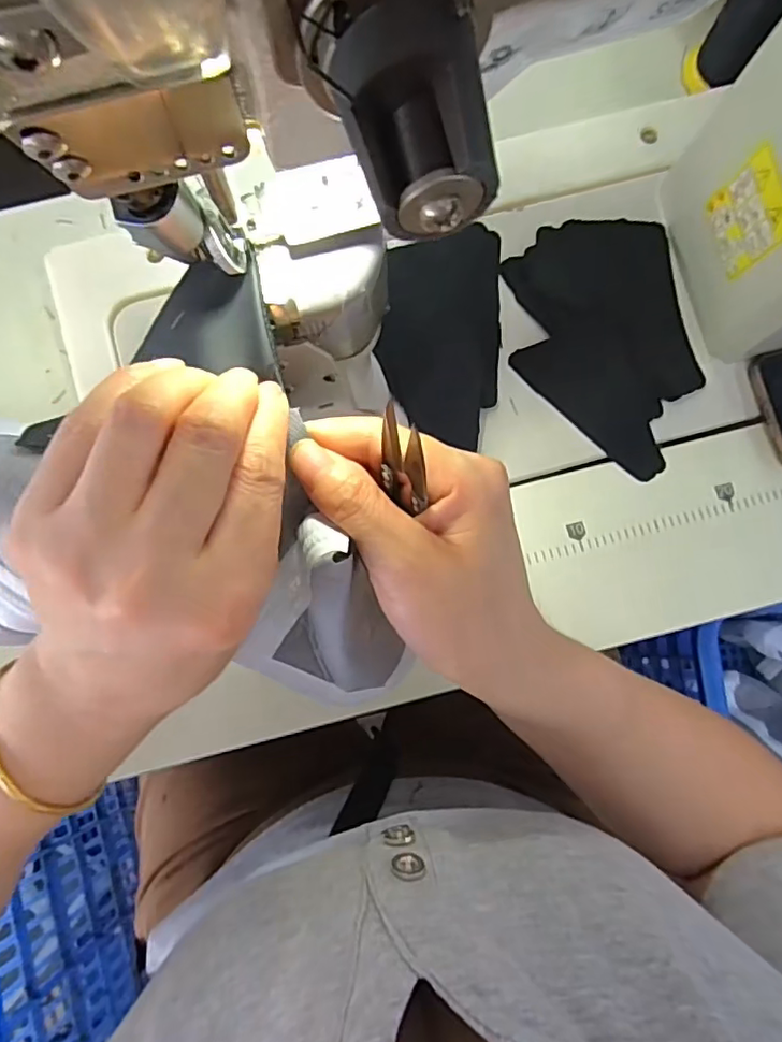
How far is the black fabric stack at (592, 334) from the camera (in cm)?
39.2
